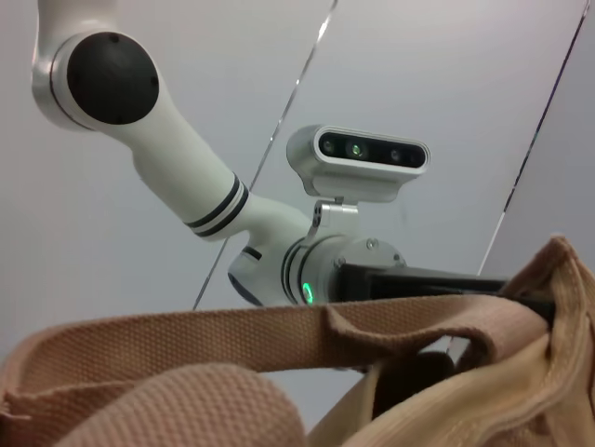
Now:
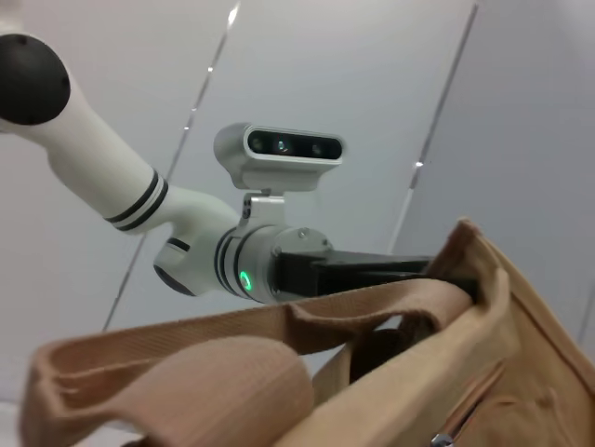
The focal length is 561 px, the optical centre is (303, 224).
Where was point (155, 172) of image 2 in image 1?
[237, 179]
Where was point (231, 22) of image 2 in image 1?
[320, 35]
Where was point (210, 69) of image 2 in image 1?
[298, 82]
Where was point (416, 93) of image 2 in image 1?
[515, 110]
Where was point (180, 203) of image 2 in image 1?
[258, 212]
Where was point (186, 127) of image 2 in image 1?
[271, 137]
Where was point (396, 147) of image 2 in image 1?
[489, 166]
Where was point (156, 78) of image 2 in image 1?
[245, 88]
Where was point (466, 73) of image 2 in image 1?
[571, 90]
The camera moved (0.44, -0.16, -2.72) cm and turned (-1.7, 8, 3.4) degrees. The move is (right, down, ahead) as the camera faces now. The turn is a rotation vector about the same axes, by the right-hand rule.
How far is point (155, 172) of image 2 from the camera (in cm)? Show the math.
Same point in image 1: (237, 179)
Lens distortion: small
With the camera's turn undone = (237, 179) rotated by (1.7, -8, -3.4) degrees = (152, 167)
Disparity in y = 167 - 172 = -5 px, too small to triangulate
Depth: about 45.7 cm
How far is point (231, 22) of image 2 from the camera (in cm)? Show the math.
Same point in image 1: (320, 35)
Lens distortion: small
With the camera's turn undone = (320, 35) rotated by (1.7, -8, -3.4) degrees = (229, 17)
Disparity in y = 17 - 22 = -5 px, too small to triangulate
Depth: about 87.5 cm
